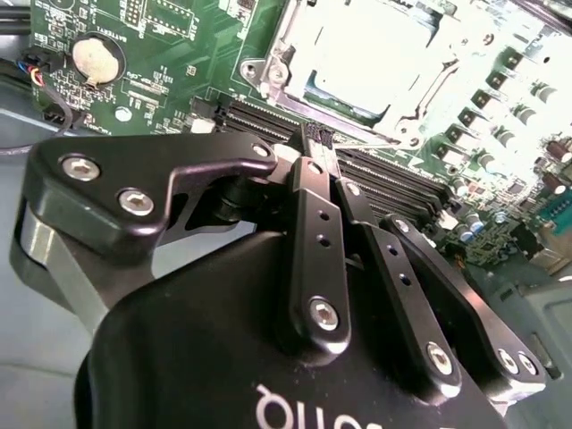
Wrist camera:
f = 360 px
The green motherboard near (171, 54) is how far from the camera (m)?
0.163 m
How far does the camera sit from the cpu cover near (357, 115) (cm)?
18.0 cm
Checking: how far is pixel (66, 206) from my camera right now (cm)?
6.9 cm
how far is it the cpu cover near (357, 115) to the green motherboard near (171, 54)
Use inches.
3.7 in
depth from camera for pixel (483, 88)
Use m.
0.173 m
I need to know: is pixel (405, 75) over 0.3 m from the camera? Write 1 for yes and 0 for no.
0
